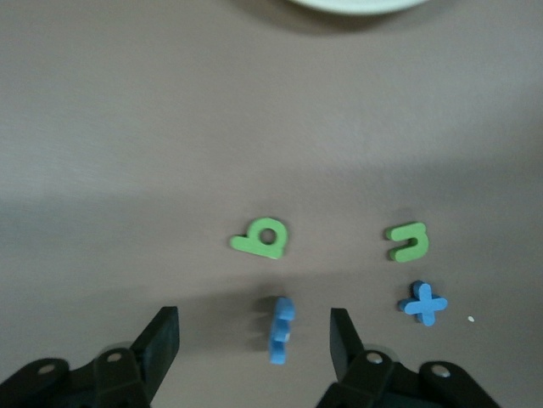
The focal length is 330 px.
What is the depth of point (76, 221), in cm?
19.5
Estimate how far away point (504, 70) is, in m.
0.21
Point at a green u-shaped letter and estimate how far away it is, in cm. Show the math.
Location: (422, 241)
Edge pixels: (404, 224), (411, 260)
Span in the image = √((411 - 404)² + (260 - 224)²) = 37 px
Actual span ≈ 2.4 cm
Distance from the camera = focal length · actual span / span in the image = 330 · 2.4 / 37 = 21.4 cm
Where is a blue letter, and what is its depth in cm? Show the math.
Location: (280, 330)
Edge pixels: (274, 363), (287, 298)
Span in the image = √((287 - 274)² + (363 - 298)²) = 66 px
Actual span ≈ 3.8 cm
Distance from the camera = focal length · actual span / span in the image = 330 · 3.8 / 66 = 19.0 cm
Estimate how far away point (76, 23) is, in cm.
18.5
